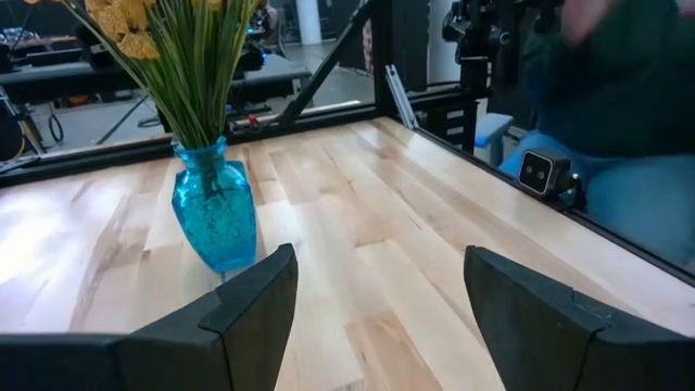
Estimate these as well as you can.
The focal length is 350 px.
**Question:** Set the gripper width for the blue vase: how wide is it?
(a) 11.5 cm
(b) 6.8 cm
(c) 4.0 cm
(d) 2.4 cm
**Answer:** (b)

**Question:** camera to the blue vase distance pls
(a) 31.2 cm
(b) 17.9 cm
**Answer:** (a)

